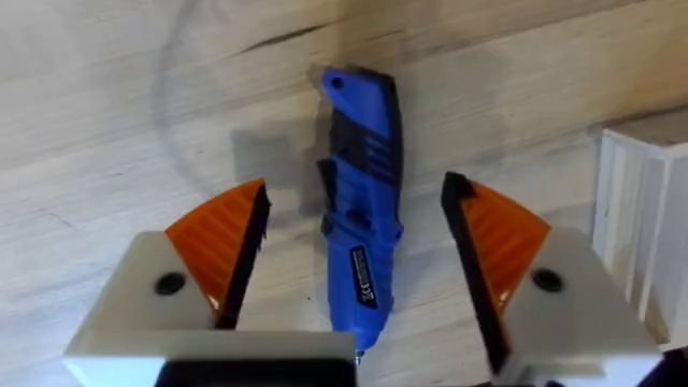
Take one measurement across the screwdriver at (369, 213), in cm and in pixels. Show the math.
Actual size ≈ 4.6 cm
Edge pixels: (326, 213), (398, 213)
Apparent size = 398 − 326 = 72 px
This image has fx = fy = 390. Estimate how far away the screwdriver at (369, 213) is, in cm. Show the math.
Distance = focal length × actual size / apparent size = 390 × 4.6 / 72 = 24.9 cm
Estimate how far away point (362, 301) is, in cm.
25.9
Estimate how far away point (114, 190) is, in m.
0.254
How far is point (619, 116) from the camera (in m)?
0.286
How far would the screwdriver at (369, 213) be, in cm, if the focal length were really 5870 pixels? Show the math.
Distance = focal length × actual size / apparent size = 5870 × 4.6 / 72 = 375.0 cm
